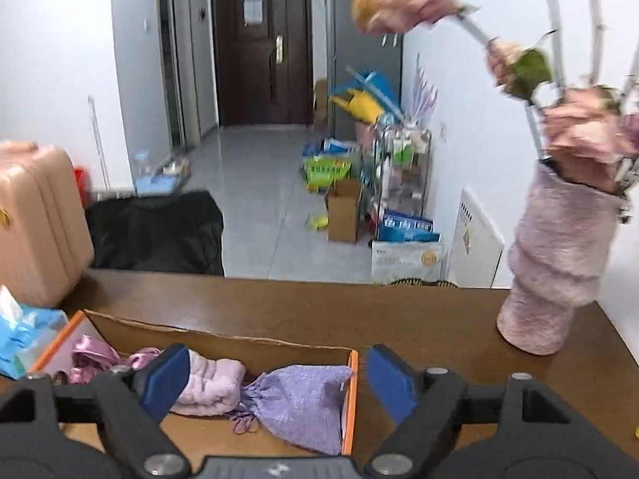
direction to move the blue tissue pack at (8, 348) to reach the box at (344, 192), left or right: right
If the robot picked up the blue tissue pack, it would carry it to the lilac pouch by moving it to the right in the frame.
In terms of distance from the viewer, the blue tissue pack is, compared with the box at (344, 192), closer.
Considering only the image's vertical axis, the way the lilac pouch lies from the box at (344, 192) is down.
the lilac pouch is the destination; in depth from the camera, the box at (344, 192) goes closer
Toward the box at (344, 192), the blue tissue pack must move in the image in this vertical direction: up.
